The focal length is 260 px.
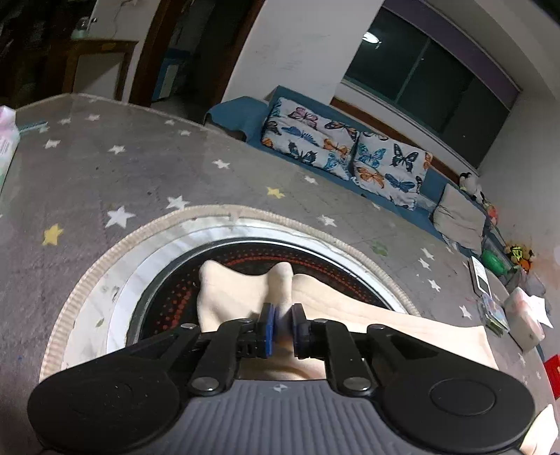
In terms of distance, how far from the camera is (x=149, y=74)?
1.71 metres

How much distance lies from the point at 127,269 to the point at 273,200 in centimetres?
19.2

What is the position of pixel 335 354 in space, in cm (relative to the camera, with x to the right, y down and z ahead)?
(1.7, 3.5, 7.7)

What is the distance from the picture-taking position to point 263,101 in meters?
1.74

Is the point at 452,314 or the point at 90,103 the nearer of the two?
the point at 452,314

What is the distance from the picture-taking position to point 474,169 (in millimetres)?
2427

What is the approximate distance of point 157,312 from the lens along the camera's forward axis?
146 mm

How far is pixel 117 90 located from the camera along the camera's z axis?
1.66 m

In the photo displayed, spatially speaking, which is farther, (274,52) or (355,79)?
(355,79)

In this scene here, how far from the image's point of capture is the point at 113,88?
5.350 ft

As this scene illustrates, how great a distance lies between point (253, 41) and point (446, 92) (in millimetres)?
2095

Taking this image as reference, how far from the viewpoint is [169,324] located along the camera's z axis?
144 mm

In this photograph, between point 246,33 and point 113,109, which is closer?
point 113,109

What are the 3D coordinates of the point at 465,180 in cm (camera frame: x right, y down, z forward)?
(173.4, -62.5, 195.5)

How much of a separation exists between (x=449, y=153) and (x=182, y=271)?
9.792 ft

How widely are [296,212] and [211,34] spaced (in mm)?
3808

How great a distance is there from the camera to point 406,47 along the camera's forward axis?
1.85 metres

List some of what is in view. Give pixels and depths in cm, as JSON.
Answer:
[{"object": "round black inset", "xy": [168, 291], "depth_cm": 16.2}, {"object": "cream fabric", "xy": [245, 294], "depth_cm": 17.7}]
